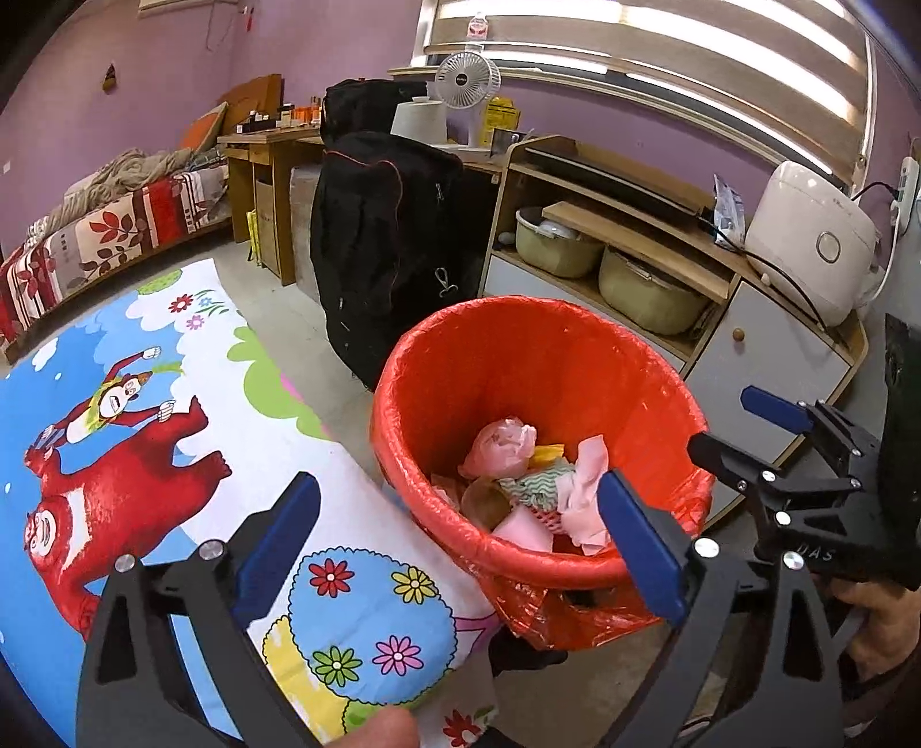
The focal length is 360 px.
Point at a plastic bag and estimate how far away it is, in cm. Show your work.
Position in the image: (503, 445)
Edge pixels: (488, 476), (520, 420)
Span in the image = √((520 − 488)² + (476 − 420)²) = 64 px
Real span ≈ 6.8 cm
Distance from the camera = focal length × real span / span in the image = 360 × 6.8 / 64 = 38.2 cm
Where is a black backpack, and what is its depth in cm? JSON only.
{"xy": [353, 105], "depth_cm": 74.1}
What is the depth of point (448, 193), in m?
0.681
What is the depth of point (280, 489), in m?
0.200
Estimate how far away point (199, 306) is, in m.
0.330
